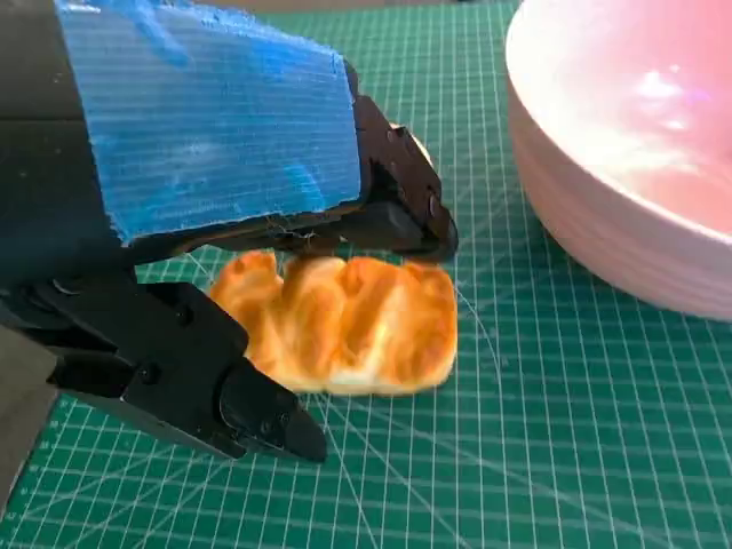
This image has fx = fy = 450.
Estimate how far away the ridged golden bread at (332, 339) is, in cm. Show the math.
Actual size ≈ 5.7 cm
Edge pixels: (330, 393), (336, 257)
Size in pixels = √((336 - 330)² + (393 - 257)²) = 136 px
Depth = focal length · actual size / size in pixels = 450 · 5.7 / 136 = 18.9 cm
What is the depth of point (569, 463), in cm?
18.4
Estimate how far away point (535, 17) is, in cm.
19.7
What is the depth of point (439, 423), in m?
0.198
